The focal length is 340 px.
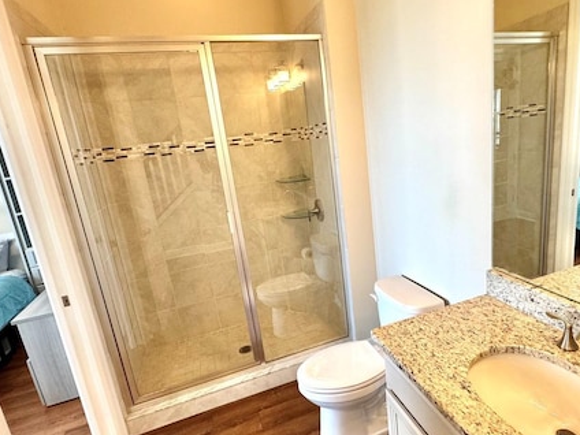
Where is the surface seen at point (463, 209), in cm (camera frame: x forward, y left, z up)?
(138, -75, 3)

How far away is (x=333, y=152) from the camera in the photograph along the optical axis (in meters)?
2.14

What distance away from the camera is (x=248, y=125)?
2383 millimetres

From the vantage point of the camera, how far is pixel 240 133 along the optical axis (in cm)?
235

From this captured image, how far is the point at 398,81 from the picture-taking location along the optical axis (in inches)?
64.6

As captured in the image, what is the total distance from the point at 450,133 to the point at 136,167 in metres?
1.92

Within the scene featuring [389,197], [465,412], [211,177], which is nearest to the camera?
[465,412]

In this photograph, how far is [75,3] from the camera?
7.77 ft

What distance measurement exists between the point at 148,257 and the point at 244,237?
2.44ft

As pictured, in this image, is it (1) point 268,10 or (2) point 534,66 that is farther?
(1) point 268,10

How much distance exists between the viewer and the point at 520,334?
101cm

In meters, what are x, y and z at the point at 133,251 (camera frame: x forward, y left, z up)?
(2.49, 1.05, -0.23)

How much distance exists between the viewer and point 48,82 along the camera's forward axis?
180 centimetres

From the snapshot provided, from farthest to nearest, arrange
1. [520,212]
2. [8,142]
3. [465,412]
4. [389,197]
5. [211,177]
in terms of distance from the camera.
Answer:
1. [211,177]
2. [389,197]
3. [8,142]
4. [520,212]
5. [465,412]

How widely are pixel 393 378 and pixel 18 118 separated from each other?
182 centimetres

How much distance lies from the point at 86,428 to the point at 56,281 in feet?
3.51

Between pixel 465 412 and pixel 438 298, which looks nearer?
pixel 465 412

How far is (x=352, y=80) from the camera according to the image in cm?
200

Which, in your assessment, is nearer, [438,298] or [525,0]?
[525,0]

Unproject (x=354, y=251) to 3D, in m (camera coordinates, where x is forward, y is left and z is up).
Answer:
(2.22, -0.45, -0.22)

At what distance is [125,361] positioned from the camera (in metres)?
2.16

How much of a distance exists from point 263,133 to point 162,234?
1.03m

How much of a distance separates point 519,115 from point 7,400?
345cm
